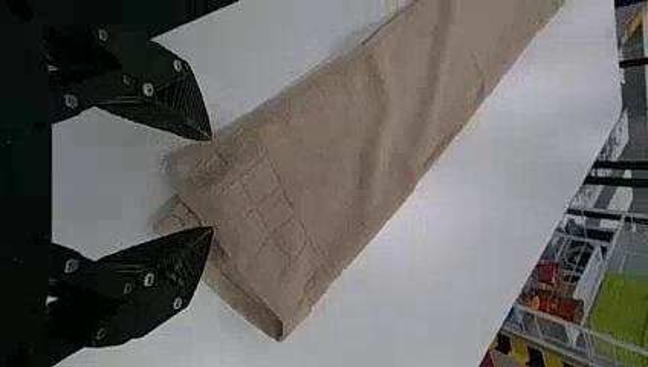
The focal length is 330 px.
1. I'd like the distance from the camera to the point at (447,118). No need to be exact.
16 inches
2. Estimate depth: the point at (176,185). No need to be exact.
10 inches
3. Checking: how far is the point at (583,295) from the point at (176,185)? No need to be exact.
79 inches
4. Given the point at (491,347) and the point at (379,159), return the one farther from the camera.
the point at (491,347)
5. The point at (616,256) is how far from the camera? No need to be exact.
69 inches
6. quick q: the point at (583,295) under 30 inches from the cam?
no
